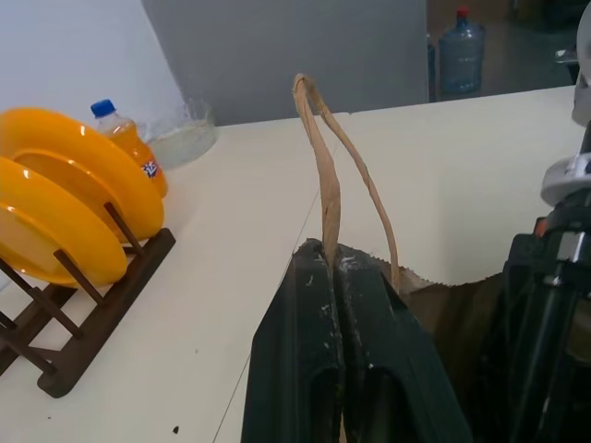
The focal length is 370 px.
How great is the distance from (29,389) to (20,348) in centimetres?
4.7

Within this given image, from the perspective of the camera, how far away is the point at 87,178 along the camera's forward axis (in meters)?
0.368

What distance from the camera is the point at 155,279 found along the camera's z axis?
0.419m

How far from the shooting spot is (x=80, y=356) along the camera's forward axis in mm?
332

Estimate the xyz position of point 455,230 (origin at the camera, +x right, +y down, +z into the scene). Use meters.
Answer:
(0.159, 0.006, 0.360)

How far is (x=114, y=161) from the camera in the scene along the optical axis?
0.355 m

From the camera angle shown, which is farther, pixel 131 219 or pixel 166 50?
pixel 166 50

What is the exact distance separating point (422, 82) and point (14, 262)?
74.6cm

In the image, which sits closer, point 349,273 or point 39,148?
point 349,273

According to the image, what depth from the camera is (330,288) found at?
0.072 meters

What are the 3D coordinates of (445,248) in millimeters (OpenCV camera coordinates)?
(142, 23, 343)

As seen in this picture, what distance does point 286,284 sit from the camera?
7.5 centimetres

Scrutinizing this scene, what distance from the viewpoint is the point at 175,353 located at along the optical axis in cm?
32.6

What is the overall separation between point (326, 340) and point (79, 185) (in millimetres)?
396

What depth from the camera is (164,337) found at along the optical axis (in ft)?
1.133

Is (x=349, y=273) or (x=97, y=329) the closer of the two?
(x=349, y=273)

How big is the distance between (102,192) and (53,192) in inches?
3.35
